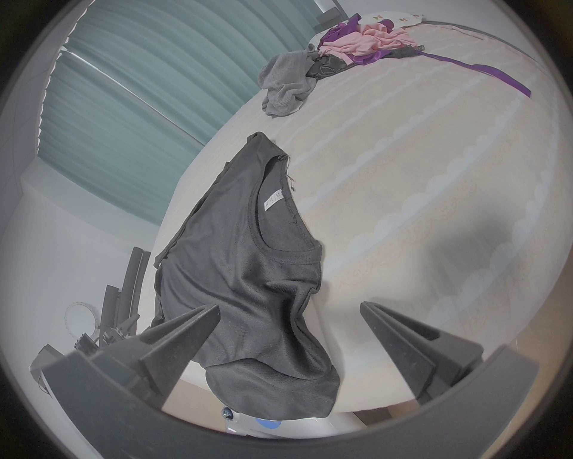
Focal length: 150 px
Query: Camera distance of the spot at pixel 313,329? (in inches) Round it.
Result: roughly 4 in
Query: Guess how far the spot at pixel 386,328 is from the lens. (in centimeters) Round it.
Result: roughly 6 cm
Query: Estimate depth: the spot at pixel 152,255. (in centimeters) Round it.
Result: roughly 73 cm
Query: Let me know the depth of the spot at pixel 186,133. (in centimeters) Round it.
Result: roughly 124 cm
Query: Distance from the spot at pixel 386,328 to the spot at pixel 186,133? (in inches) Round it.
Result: roughly 74 in
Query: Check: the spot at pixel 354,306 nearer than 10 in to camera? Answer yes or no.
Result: yes
